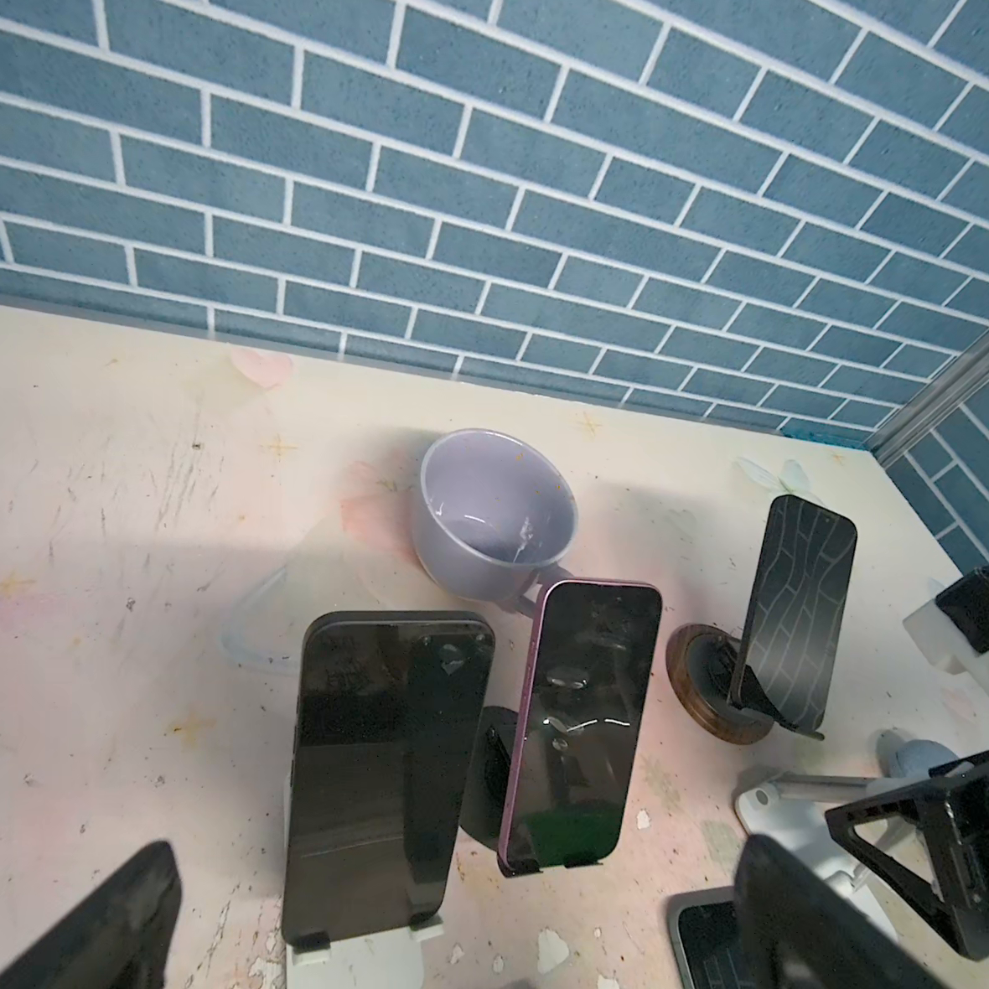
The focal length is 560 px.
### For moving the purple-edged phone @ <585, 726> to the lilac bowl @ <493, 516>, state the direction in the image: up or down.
Up

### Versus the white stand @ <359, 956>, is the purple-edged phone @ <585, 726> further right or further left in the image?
Right

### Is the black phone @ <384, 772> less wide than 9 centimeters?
Yes

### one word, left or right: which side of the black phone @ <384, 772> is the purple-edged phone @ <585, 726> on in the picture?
Right

